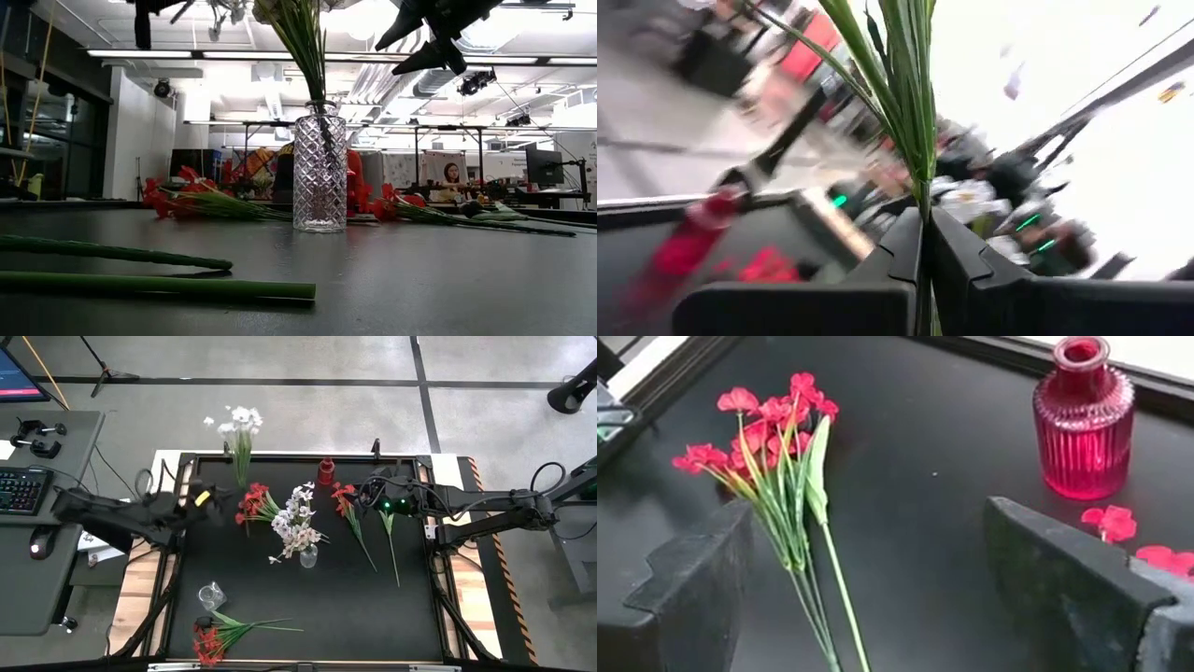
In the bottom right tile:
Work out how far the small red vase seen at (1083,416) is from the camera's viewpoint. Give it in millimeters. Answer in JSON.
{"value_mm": 287}
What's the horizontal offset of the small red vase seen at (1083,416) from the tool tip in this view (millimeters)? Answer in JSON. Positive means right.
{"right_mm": 144}
